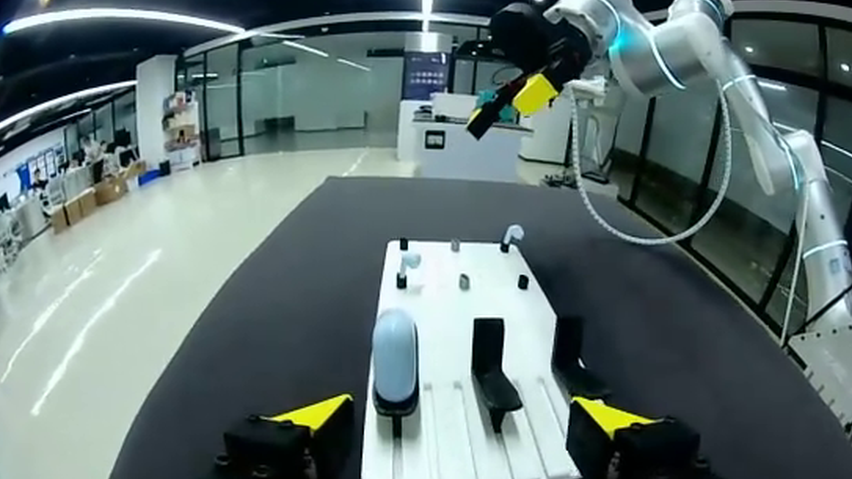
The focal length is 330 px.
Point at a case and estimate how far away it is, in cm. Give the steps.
Position in the image: (394, 355)
Opposite edges: (372, 364), (418, 364)
Apparent span = 418 - 372 = 46 px
Actual span ≈ 2.4 cm
Distance from the camera = focal length * actual span / apparent span = 330 * 2.4 / 46 = 17.2 cm
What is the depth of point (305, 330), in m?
0.251
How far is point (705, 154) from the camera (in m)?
2.290
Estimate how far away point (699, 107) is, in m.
2.244
